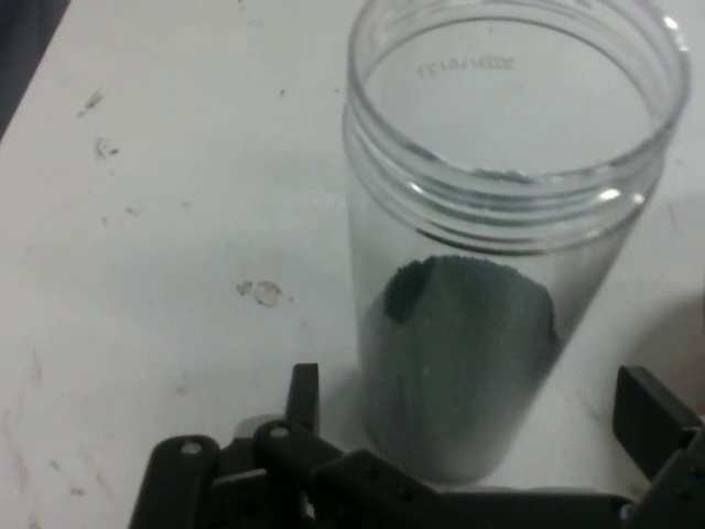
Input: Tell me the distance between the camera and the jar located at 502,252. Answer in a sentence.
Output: I'd estimate 125 millimetres.
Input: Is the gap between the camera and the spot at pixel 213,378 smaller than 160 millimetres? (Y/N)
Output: N
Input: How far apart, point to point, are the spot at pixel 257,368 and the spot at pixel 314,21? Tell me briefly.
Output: Straight line: 225 millimetres.
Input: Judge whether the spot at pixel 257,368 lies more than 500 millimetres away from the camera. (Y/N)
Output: N
